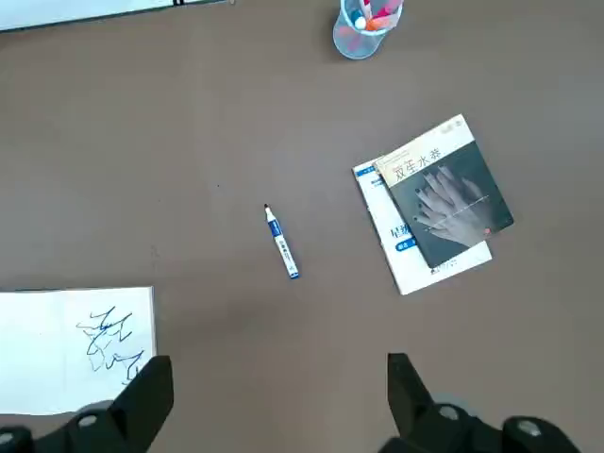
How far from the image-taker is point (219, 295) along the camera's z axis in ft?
2.079

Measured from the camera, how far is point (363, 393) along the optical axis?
0.652 meters

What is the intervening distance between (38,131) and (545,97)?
87.4cm

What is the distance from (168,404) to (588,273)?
2.530ft

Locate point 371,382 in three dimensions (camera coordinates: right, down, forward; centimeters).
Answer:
(12.2, 27.7, 65.2)

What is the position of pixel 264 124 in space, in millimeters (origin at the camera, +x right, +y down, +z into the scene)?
(-65, -177, 621)

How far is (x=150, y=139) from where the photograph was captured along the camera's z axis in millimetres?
615

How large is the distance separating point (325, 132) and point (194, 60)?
0.250 m

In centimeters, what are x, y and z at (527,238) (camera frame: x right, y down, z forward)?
(40.0, 1.8, 64.9)

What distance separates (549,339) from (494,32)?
55.5 cm

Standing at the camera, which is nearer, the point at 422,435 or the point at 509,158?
the point at 422,435

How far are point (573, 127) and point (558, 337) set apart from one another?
1.239 ft

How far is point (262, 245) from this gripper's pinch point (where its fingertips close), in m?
0.481

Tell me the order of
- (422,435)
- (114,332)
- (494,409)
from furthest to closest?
1. (494,409)
2. (114,332)
3. (422,435)

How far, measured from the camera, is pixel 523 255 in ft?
2.132

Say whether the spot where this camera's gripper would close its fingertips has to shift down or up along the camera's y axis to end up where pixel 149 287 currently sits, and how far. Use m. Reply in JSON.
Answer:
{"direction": "down", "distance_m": 0.047}

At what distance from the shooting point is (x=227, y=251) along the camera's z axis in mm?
630

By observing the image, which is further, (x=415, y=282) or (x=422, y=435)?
(x=415, y=282)

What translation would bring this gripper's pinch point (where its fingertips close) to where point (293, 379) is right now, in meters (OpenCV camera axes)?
(-0.008, 0.215, 0.491)

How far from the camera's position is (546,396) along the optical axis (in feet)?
2.182

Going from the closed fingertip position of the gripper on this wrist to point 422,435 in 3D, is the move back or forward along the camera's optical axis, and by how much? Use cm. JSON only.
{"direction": "back", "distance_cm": 6.9}

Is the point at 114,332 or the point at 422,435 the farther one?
the point at 114,332

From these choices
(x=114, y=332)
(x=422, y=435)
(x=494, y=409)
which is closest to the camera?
(x=422, y=435)

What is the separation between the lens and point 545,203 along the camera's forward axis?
25.46 inches

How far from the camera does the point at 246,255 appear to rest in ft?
2.072

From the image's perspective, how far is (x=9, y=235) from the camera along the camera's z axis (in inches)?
24.20

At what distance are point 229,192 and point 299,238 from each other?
142 millimetres
